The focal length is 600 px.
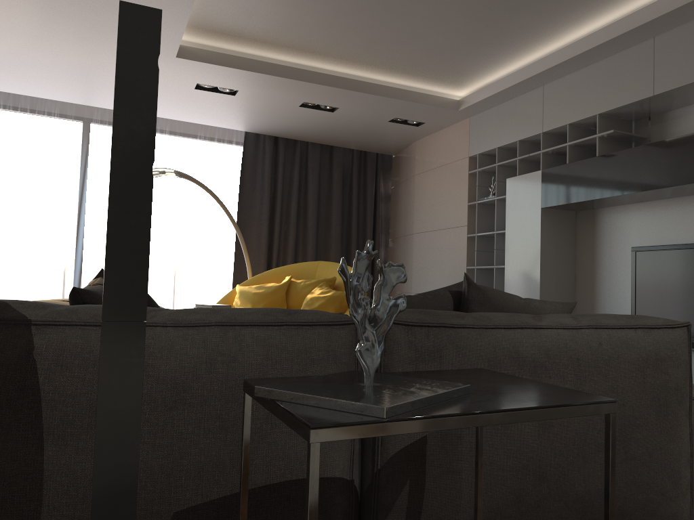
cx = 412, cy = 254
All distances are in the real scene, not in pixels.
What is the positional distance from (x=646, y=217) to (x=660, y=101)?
33.9 inches

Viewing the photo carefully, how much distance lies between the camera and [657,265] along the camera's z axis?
4.20 meters

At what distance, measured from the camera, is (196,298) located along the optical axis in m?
6.95

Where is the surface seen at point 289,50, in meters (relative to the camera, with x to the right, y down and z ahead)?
(-1.01, -1.68, 4.92)

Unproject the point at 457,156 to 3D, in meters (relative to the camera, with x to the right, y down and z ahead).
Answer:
(0.47, -1.02, 6.22)

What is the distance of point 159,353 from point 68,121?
600 cm

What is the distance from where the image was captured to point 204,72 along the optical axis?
4.96 m

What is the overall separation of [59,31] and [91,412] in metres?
3.89

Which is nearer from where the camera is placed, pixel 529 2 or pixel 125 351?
pixel 125 351

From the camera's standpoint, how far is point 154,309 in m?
1.52

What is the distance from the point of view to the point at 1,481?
127cm

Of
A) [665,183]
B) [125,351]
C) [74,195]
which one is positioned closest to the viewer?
[125,351]

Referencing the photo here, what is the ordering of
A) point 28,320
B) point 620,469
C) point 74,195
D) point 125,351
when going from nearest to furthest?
point 125,351 < point 28,320 < point 620,469 < point 74,195

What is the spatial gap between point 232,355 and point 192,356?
9cm

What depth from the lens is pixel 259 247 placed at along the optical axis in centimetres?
701

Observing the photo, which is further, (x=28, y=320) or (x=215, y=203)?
(x=215, y=203)

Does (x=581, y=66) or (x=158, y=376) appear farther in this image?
(x=581, y=66)

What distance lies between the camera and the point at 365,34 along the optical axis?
456 centimetres

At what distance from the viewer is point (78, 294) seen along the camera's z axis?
6.05 feet

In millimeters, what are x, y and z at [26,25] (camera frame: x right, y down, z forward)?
(-2670, -1583, 4122)

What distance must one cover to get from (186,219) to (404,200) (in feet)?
8.52

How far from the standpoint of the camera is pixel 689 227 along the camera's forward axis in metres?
4.14

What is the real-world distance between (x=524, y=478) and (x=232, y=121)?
5682 millimetres
